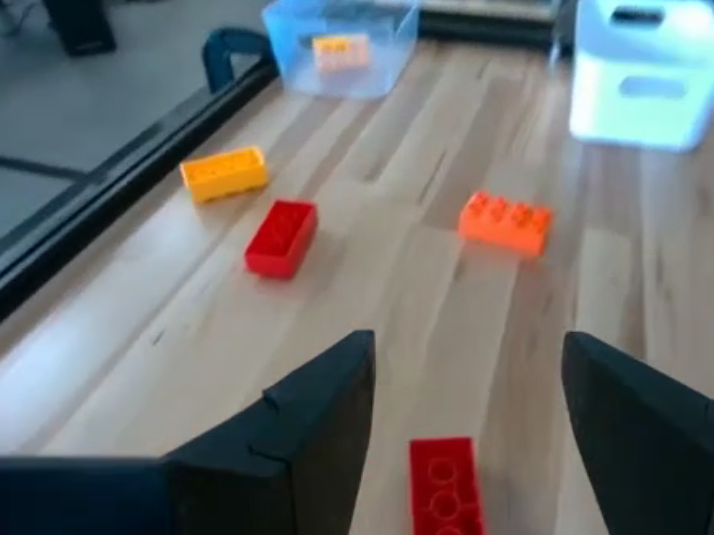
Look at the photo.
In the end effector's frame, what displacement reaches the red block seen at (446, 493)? left 3 mm, down 128 mm and forward 98 mm
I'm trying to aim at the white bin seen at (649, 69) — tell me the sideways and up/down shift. right 177 mm and up 62 mm
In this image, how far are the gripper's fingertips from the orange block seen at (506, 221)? ~288 mm
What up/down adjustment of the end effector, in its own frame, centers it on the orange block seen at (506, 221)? down 46 mm
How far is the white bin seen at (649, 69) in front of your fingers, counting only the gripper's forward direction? ~384 mm
